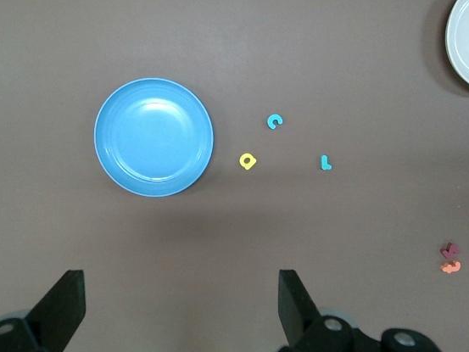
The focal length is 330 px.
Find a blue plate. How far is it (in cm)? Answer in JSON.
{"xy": [153, 133], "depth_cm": 55.9}
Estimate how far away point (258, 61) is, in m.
0.542
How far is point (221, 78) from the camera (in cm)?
54.8
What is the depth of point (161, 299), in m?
0.612
